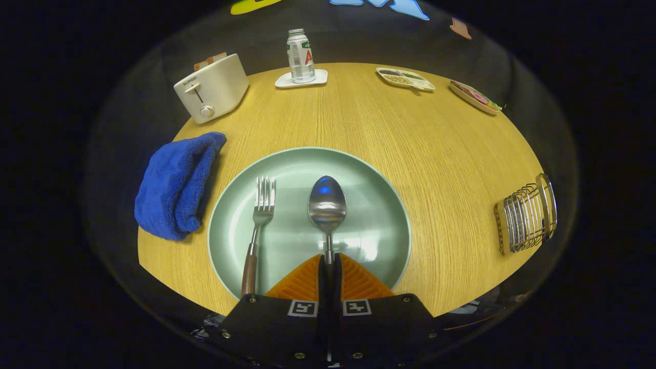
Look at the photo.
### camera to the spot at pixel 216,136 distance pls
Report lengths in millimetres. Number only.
204

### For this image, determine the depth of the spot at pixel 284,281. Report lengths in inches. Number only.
4

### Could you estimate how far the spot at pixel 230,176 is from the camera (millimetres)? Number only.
203

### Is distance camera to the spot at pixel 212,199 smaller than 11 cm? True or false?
False.

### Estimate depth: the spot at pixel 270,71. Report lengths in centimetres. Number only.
43

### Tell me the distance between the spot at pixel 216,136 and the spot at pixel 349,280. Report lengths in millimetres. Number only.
275

